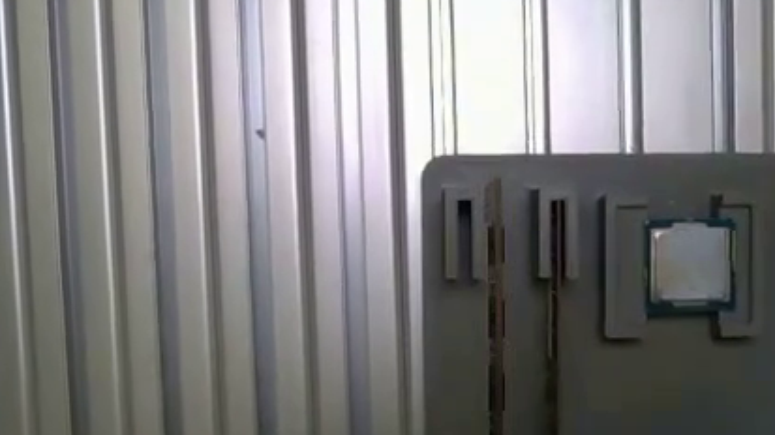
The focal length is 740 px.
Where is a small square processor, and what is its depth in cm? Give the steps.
Location: (689, 252)
Endpoints: (690, 220), (690, 312)
Apparent span = 312 - 220 = 92 px
Real span ≈ 3.7 cm
Depth = focal length * real span / apparent span = 740 * 3.7 / 92 = 29.8 cm
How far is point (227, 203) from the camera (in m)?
0.31
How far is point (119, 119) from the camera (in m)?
0.30
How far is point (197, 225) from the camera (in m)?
0.31
